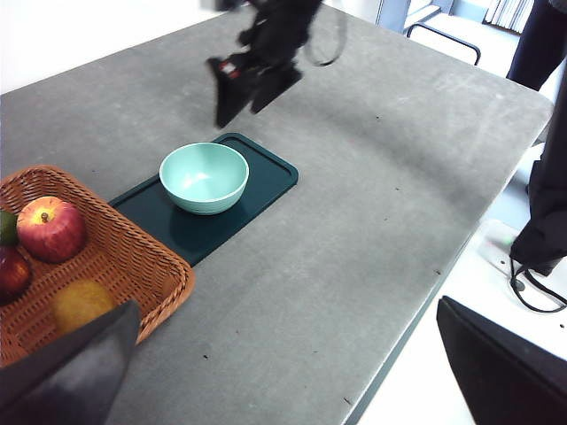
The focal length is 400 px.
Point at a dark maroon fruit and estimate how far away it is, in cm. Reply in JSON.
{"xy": [11, 270], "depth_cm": 43.3}
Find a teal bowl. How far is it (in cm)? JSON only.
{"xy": [205, 175], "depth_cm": 61.4}
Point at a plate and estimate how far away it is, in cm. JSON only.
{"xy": [267, 177], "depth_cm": 64.5}
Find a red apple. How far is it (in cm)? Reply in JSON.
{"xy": [50, 227], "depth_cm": 45.3}
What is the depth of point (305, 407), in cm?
41.6
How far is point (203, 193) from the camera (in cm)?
60.6
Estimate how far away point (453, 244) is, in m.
0.585
